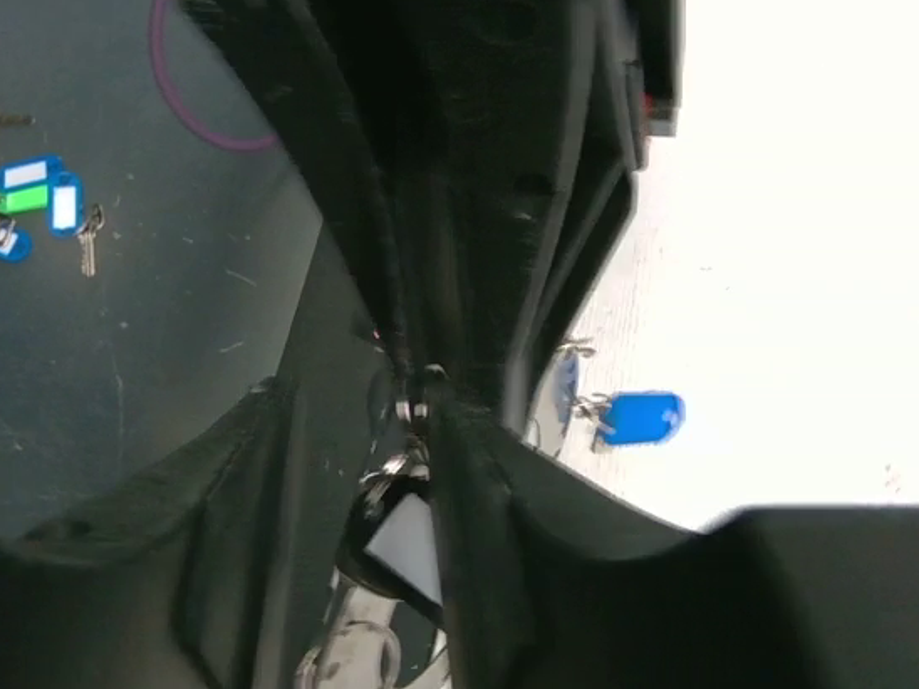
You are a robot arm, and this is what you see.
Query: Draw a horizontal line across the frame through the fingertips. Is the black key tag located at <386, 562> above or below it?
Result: below
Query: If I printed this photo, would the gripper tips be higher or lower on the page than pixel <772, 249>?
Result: lower
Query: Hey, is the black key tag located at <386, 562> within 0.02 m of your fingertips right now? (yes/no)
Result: no
